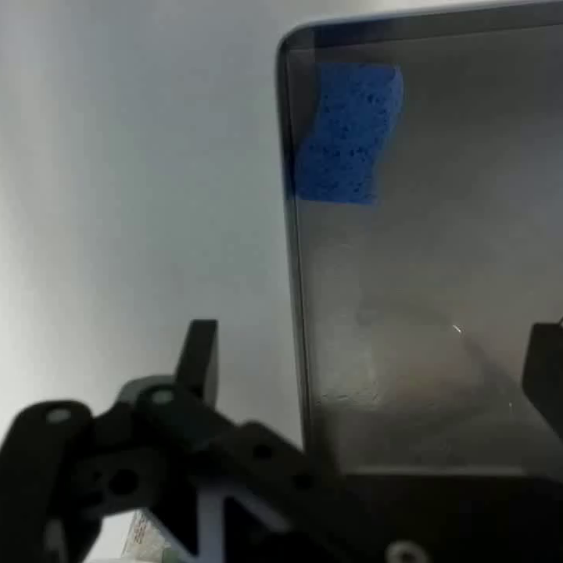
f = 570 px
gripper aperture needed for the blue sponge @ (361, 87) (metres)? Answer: Something like 0.041 metres.
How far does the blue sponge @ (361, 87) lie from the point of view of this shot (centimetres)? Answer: It's 31.3 centimetres away.
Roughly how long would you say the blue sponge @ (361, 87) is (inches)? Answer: I'd say 3.0 inches.
